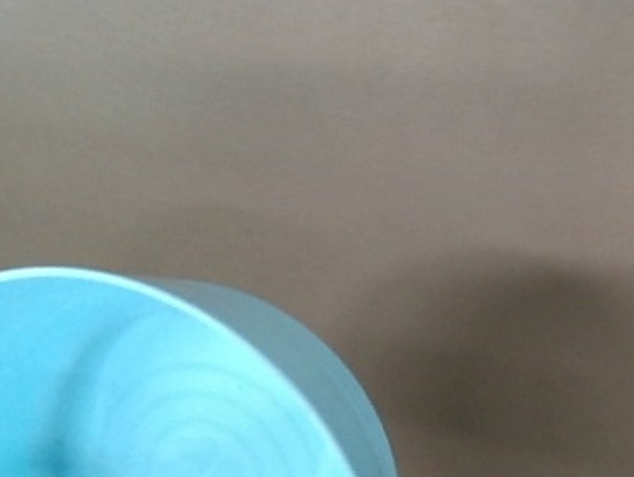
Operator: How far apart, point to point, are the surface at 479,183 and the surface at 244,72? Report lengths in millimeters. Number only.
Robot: 89
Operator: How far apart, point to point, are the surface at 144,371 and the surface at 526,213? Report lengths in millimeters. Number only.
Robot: 113
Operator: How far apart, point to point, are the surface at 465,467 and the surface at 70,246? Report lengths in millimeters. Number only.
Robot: 183
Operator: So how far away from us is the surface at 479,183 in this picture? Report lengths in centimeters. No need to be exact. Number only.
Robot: 23
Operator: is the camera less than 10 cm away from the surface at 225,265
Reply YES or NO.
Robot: NO
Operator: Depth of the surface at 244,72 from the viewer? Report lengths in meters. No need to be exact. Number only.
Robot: 0.27
